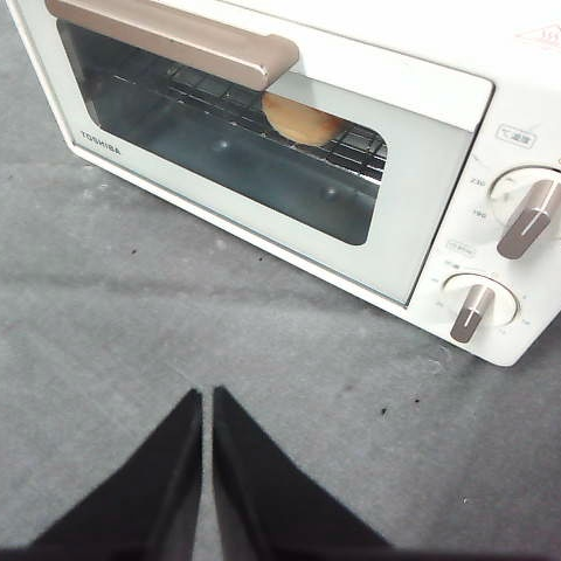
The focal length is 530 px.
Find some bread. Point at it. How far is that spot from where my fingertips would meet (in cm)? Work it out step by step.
Where the fingertips would meet: at (208, 405), depth ≈ 12.3 cm
Bread: at (310, 119), depth ≈ 31.0 cm
Forward = object depth - fingertip depth = 31.0 - 12.3 = 18.7 cm
Right of the fingertips ≈ 6.1 cm
Down from the fingertips ≈ -12.3 cm
Distance = sqrt(forward^2 + right^2 + down^2) = sqrt(18.7^2 + 6.1^2 + (-12.3)^2) = 23.2 cm
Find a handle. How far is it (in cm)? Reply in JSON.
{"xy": [248, 59], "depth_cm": 22.8}
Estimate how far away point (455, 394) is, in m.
0.327
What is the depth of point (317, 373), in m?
0.344
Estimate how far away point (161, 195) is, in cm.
40.9
